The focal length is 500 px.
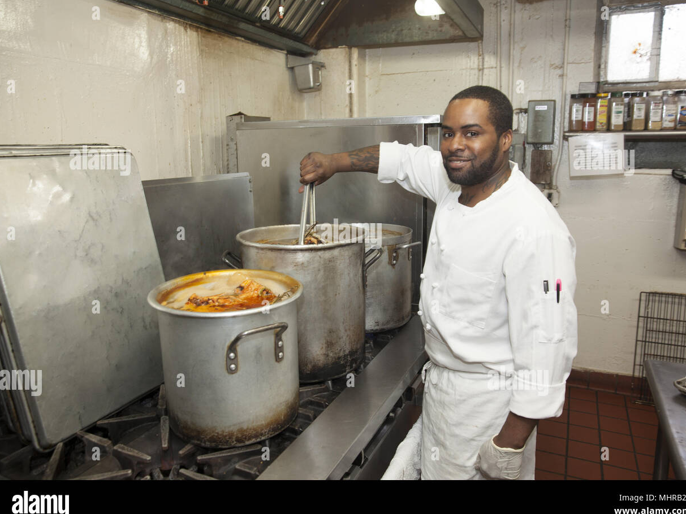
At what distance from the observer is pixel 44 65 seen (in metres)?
1.78

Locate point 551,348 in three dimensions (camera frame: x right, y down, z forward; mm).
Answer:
(536, 237, 1265)

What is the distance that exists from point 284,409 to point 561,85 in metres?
3.28

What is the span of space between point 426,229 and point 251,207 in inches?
32.4

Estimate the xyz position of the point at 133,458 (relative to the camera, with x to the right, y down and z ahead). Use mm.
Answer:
(-501, 484, 1192)

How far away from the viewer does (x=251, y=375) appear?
3.84ft

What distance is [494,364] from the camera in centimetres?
143

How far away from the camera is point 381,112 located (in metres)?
4.02

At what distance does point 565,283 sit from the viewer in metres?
1.26

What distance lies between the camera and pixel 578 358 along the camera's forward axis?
12.5ft

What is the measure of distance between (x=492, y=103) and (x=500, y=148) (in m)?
0.13

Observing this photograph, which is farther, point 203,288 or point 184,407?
point 203,288

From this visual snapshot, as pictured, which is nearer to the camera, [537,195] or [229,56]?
[537,195]

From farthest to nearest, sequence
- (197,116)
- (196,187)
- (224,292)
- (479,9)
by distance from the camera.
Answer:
(479,9), (197,116), (196,187), (224,292)

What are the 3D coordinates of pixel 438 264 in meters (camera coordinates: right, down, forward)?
(0.30, 0.02, 1.53)

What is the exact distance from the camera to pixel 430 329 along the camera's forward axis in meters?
1.54

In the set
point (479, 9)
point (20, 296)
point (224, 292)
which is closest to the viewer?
point (20, 296)

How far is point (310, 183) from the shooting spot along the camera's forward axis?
1786 millimetres

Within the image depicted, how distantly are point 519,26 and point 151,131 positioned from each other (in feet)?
9.08

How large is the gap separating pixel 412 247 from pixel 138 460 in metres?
1.28

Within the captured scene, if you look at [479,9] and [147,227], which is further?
[479,9]

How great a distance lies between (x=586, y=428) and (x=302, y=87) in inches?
116

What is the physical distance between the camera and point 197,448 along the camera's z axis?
1.24 m
